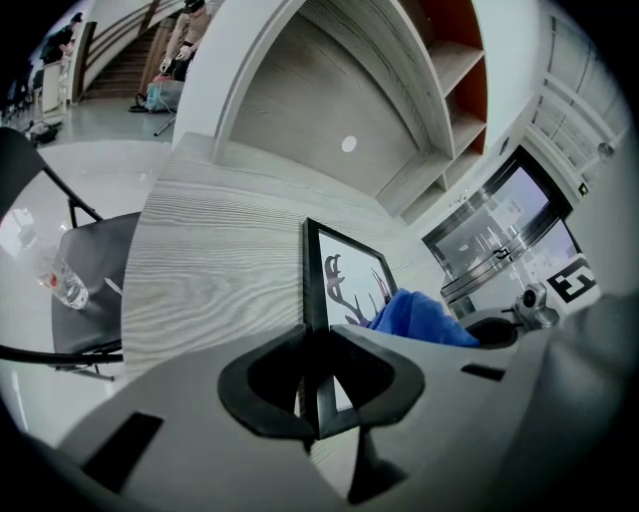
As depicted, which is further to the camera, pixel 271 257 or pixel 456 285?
pixel 456 285

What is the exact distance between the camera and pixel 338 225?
0.25m

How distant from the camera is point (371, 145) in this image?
1.289 feet

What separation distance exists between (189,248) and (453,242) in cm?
268.2

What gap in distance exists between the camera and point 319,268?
5.68 inches

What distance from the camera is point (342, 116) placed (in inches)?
11.45

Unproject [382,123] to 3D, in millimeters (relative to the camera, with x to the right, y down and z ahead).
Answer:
(185, -382, 336)

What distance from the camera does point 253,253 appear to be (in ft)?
0.40

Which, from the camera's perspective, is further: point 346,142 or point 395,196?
point 395,196

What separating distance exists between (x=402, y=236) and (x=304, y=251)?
0.47 metres

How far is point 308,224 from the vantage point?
0.583ft

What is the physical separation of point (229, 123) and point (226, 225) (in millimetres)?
134

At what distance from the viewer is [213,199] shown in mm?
131

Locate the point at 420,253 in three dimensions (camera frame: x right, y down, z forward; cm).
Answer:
(39.3, -0.9, 52.6)

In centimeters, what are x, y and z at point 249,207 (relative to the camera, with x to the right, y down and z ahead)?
(-7.8, -5.4, 15.4)

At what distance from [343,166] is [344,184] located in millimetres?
63

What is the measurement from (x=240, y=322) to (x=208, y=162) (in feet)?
0.70

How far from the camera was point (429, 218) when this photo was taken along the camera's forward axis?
5.024ft

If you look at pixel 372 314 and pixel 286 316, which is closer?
pixel 286 316

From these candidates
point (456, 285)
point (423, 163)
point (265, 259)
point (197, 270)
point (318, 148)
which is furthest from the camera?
point (456, 285)

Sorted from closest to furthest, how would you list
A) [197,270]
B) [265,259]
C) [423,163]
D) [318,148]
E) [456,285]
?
1. [197,270]
2. [265,259]
3. [318,148]
4. [423,163]
5. [456,285]

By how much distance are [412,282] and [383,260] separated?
0.376 feet

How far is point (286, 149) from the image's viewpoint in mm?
309
